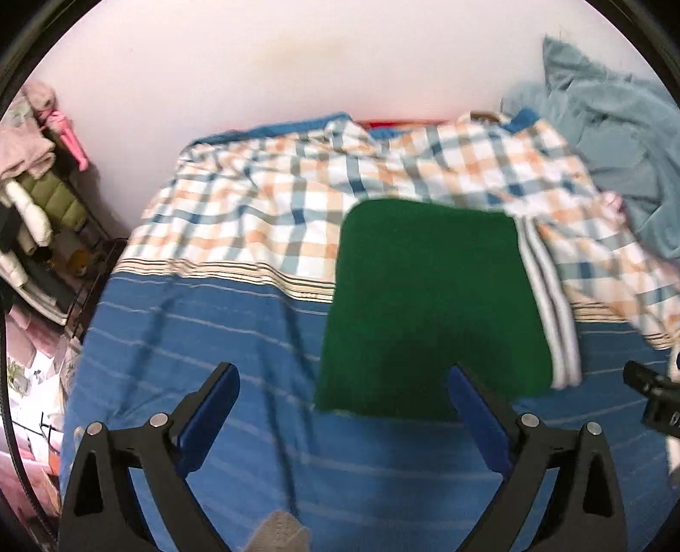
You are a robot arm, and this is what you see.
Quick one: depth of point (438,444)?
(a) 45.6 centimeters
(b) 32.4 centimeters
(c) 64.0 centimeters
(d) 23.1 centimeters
(d)
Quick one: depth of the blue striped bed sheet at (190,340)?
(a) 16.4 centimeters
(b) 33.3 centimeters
(b)
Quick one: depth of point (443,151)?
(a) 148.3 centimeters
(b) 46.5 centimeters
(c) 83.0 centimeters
(b)
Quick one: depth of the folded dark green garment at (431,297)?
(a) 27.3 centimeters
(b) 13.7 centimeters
(a)
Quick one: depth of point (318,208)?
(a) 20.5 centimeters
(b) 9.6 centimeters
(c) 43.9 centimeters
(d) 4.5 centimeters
(c)
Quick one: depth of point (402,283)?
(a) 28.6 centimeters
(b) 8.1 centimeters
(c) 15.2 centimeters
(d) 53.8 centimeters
(a)
